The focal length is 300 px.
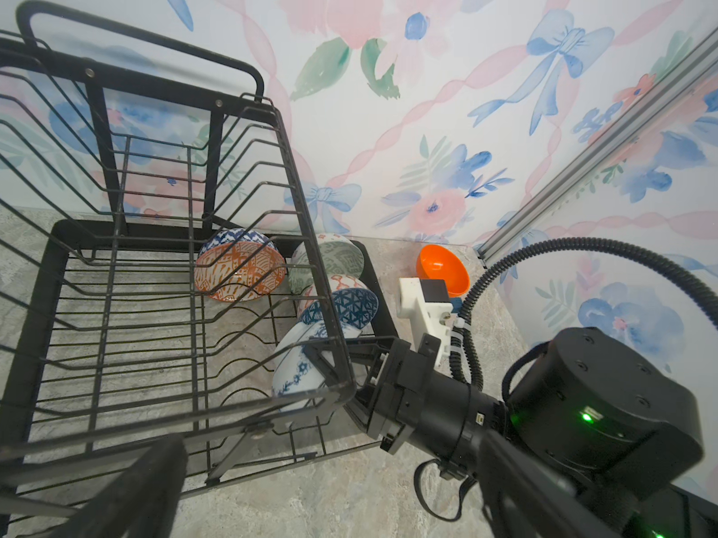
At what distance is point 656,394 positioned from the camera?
17.3 centimetres

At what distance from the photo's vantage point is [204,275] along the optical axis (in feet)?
1.23

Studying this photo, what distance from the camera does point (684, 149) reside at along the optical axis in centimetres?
56.6

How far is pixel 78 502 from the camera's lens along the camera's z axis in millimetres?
242

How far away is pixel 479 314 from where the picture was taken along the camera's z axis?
0.67 meters

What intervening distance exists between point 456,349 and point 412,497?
0.25 meters

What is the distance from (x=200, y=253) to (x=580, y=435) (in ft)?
1.21

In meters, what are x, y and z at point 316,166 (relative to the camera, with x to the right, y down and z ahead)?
(-0.072, -0.156, 0.489)

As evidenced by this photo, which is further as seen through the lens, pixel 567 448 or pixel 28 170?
pixel 28 170

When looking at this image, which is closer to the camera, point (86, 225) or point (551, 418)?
point (551, 418)

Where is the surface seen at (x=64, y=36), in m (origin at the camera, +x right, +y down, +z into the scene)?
(-0.290, -0.215, 0.275)

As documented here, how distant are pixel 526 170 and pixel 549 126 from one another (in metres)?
0.09

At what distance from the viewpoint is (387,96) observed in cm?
44.0

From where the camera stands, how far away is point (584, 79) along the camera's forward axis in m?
0.53

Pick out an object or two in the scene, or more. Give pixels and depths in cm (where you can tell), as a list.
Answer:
- geometric bowl (347,306): 39.0 cm
- green bowl (330,258)
- floral bowl (297,377): 25.7 cm
- orange-patterned bowl (240,273)

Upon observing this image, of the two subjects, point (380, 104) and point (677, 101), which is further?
point (677, 101)

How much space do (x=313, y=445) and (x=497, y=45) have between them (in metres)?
0.55

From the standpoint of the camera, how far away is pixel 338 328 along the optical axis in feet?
0.60
